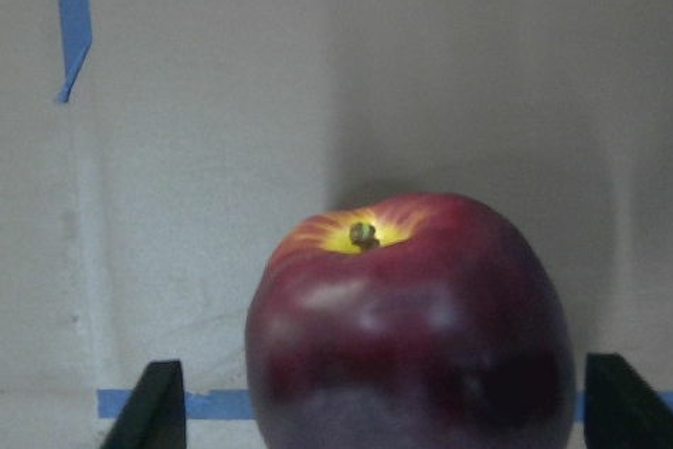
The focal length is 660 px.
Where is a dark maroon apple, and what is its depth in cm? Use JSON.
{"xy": [408, 350], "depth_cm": 14.7}
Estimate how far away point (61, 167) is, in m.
0.21
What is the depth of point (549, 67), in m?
0.19
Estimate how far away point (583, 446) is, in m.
0.20
